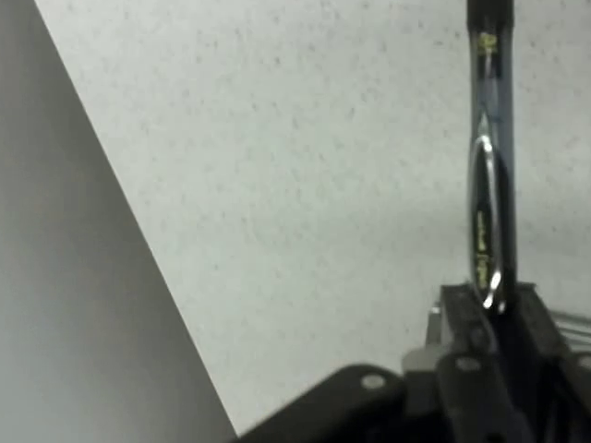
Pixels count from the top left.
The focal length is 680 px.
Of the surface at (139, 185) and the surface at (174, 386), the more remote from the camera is the surface at (174, 386).
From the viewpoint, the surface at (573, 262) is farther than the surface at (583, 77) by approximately 1.8 in.
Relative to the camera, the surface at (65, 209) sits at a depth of 16.8 in.
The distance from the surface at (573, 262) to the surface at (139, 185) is 8.9 in.
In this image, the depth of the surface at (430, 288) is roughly 13.5 in.
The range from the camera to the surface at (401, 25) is 10.8 in.
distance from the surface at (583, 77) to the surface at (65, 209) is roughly 12.0 in
